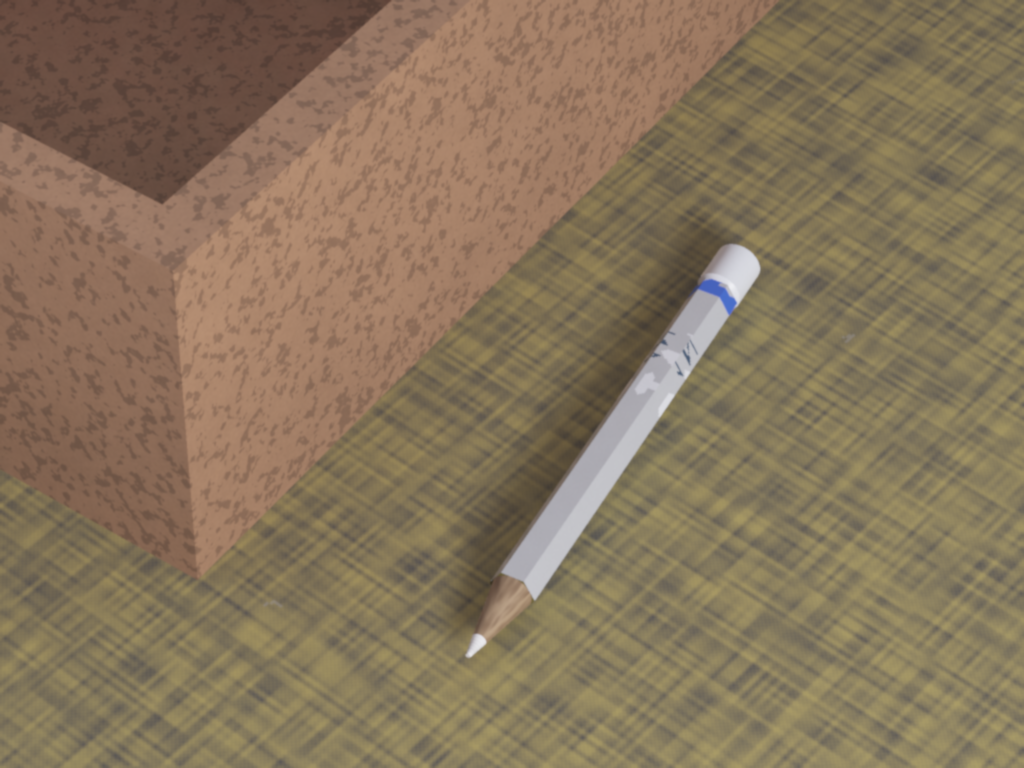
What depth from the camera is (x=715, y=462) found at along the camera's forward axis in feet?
2.071

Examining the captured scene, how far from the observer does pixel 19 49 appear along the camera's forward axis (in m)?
0.702

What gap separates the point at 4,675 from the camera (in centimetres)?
59.5

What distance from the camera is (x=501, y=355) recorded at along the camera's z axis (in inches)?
25.55

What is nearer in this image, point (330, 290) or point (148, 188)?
point (330, 290)

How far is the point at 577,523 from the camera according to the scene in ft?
2.010

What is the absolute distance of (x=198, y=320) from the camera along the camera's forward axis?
0.570 metres

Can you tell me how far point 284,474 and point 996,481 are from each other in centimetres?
12.7

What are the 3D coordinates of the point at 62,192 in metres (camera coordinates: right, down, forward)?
(-0.073, -0.031, 0.568)

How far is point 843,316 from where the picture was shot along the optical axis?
0.657 meters

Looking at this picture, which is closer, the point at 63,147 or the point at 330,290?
the point at 330,290

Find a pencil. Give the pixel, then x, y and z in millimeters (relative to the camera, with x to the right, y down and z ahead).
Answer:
(615, 441), at (18, 10, 623)

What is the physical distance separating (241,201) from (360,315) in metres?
0.057

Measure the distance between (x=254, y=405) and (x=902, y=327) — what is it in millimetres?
130

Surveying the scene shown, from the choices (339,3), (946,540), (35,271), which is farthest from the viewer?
(339,3)

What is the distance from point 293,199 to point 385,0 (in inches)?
5.61

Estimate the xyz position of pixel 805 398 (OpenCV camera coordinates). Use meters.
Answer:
(0.054, 0.003, 0.642)

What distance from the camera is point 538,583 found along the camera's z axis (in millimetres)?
603
